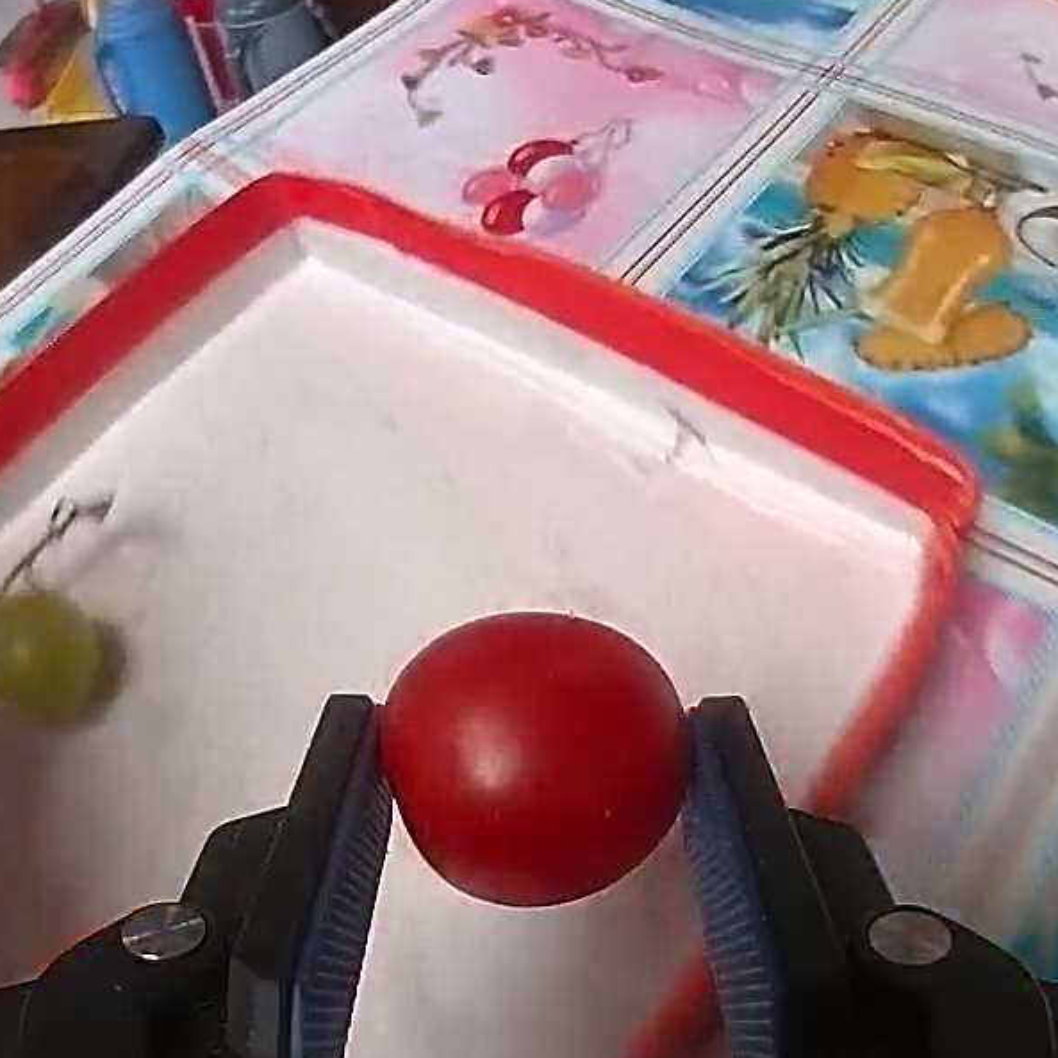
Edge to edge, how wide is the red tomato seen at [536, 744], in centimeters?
Approximately 3 centimeters.
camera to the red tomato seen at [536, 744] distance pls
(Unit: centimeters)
Approximately 10 centimeters.
